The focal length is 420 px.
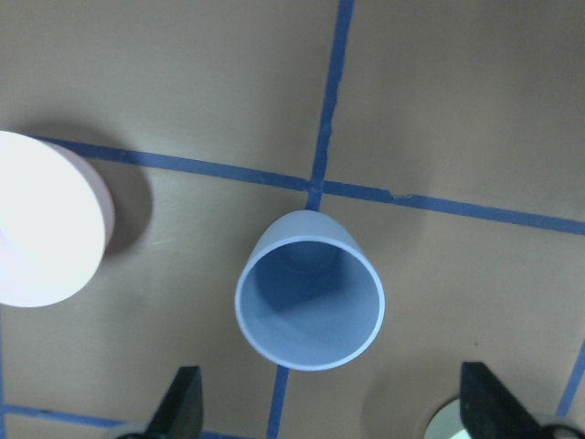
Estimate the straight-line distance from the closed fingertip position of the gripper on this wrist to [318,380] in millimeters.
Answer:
270

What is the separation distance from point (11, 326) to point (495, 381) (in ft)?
1.405

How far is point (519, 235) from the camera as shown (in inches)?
14.31

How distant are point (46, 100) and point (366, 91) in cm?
25.4

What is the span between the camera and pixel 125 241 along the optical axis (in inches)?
14.42

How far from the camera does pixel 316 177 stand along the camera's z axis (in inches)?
13.76

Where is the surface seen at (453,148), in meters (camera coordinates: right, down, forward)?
(0.127, -0.057, 0.342)

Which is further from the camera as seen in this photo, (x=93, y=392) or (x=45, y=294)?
(x=93, y=392)

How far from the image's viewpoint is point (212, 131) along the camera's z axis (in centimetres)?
33.9

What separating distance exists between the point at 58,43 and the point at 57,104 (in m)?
0.046

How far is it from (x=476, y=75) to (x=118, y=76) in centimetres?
27.8

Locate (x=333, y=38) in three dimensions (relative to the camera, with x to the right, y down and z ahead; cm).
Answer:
(2.8, -13.6, 32.0)

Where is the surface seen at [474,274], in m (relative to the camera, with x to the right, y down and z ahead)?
(0.158, 0.050, 0.375)

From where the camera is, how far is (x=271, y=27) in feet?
1.045

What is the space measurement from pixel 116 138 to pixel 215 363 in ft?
0.734

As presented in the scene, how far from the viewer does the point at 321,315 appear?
1.004ft

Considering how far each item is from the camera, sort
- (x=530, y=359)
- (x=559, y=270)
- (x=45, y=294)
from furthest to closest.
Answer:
(x=530, y=359) → (x=559, y=270) → (x=45, y=294)

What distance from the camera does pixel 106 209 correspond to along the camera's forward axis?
1.151 feet

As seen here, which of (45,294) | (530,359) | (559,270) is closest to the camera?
(45,294)

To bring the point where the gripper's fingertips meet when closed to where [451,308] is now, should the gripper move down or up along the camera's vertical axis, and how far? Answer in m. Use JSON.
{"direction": "down", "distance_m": 0.023}

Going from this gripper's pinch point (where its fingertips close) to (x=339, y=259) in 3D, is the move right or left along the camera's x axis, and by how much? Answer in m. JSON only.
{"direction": "right", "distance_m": 0.024}

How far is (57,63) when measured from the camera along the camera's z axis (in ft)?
1.072

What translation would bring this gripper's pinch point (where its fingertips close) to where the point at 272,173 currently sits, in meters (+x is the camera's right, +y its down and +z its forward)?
(-0.031, -0.096, 0.187)

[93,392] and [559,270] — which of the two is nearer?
[559,270]

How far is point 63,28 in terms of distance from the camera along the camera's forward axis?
320mm

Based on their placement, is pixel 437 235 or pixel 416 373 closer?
pixel 437 235

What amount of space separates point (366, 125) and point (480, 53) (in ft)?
0.327
